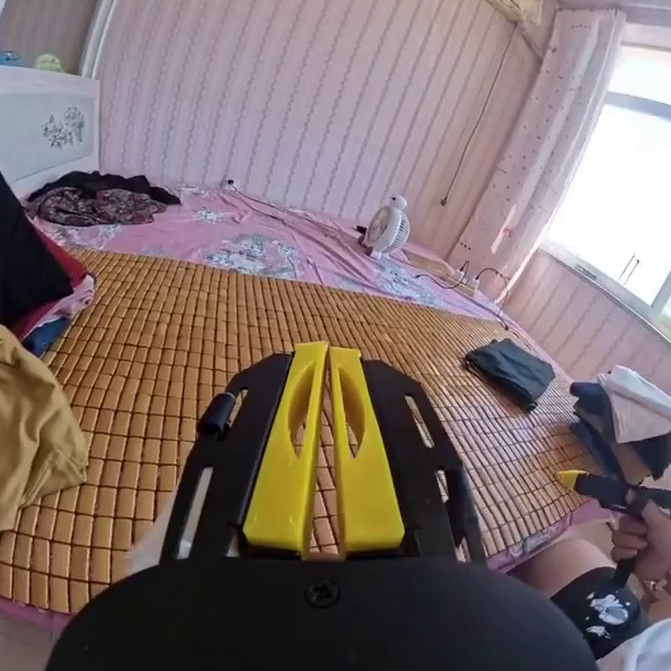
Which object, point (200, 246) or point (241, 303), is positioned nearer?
point (241, 303)

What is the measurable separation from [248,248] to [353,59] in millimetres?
1375

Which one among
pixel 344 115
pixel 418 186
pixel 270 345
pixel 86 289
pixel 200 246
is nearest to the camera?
pixel 86 289

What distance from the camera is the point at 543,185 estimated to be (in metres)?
1.55

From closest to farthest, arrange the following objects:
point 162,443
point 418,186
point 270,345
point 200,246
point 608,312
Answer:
point 162,443, point 270,345, point 200,246, point 608,312, point 418,186

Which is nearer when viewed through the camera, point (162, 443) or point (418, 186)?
point (162, 443)

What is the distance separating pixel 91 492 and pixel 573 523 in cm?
83.5

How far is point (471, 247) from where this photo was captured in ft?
6.97

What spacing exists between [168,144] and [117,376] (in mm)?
1617

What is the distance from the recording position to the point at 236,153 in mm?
1573

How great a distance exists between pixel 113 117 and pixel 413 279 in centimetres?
181.1

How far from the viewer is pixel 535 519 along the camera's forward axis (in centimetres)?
44.3

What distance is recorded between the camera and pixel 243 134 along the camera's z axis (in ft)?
5.00

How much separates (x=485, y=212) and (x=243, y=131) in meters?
1.68

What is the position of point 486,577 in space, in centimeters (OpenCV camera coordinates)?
(2.9, 4.6, 4.6)

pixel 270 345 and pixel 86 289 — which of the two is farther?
pixel 270 345

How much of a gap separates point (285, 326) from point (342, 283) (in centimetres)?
38.5

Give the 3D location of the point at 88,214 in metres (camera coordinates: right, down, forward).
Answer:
(-0.810, -0.402, 0.817)

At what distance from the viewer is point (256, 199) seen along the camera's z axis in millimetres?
1644

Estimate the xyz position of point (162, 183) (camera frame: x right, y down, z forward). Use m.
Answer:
(-0.924, -0.823, 1.456)

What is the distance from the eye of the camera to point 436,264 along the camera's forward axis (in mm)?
1721

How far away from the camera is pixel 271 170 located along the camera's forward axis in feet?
5.51

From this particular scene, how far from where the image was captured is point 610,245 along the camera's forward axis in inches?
55.01
